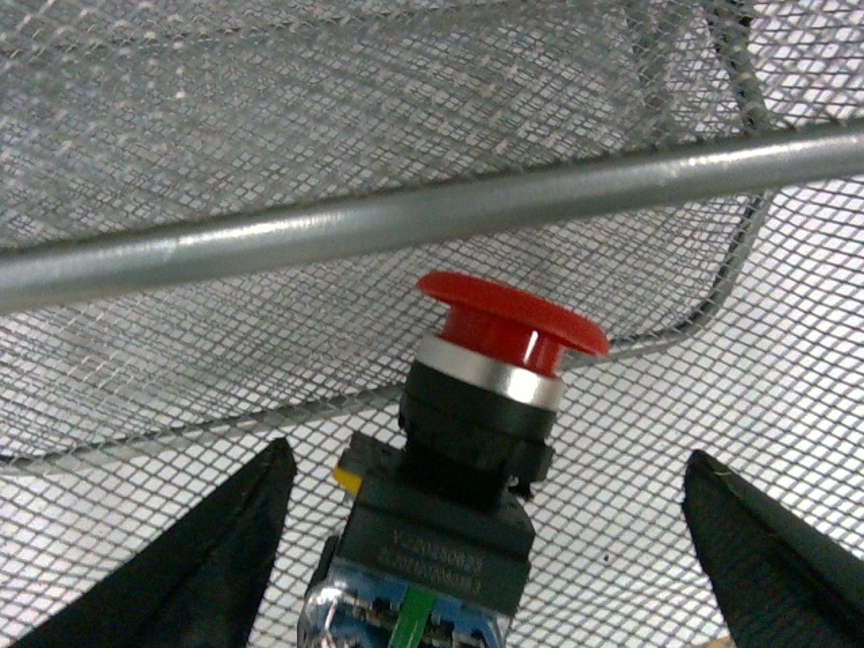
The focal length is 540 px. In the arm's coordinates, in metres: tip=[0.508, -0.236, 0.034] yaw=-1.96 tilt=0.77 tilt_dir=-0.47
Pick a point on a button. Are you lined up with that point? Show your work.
Button: at (466, 447)
Spot straight below the gripper: (478, 445)
Error right in the image ≈ -0.004 m
Error up in the image ≈ -0.001 m
Image right, in the arm's axes = (cos(yaw), sin(yaw)) = (cos(-1.96), sin(-1.96)) = (-0.379, -0.925)
Image up, in the arm's axes = (-sin(yaw), cos(yaw)) = (0.925, -0.379)
Move = error right × image right + error up × image up = -0.004 × (-0.379, -0.925) + (-0.001) × (0.925, -0.379) = (0.001, 0.004) m
Goal = tip + move = (0.508, -0.236) + (0.001, 0.004) = (0.509, -0.232) m
Length of the move = √(0.001² + 0.004²) = 0.004 m
Lined up (within 0.02 m)? 0.004 < 0.02, so yes
